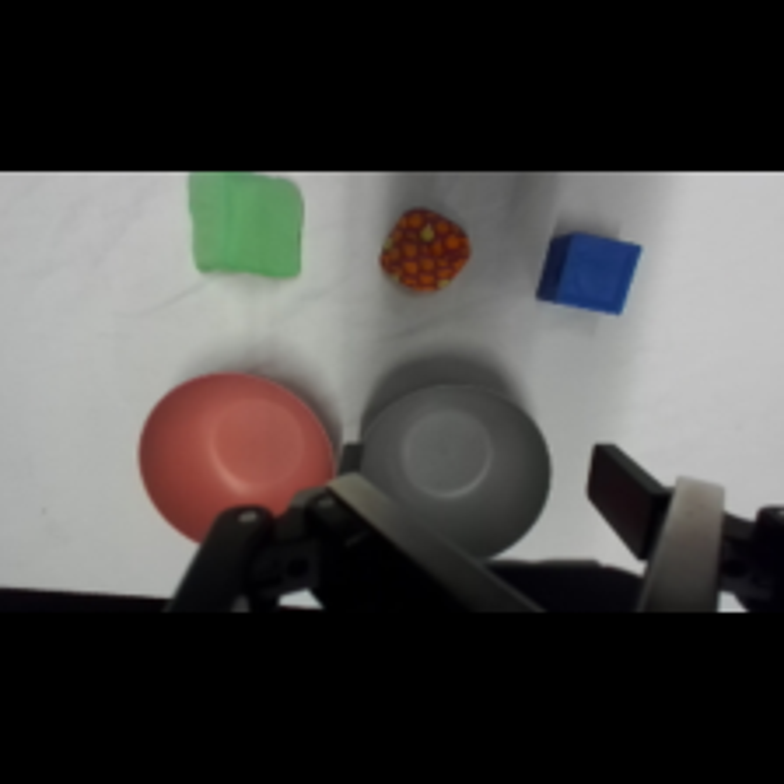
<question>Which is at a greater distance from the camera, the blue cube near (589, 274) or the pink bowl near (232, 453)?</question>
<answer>The pink bowl is further away.</answer>
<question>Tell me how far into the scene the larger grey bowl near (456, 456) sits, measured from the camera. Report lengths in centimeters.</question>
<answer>Roughly 42.6 centimeters.</answer>
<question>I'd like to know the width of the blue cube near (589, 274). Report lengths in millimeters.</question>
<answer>65 millimeters</answer>
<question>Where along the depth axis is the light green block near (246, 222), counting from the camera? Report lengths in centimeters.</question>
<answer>Approximately 33.8 centimeters.</answer>
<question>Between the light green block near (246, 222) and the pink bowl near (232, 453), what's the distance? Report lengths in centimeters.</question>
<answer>Somewhere around 22.2 centimeters.</answer>
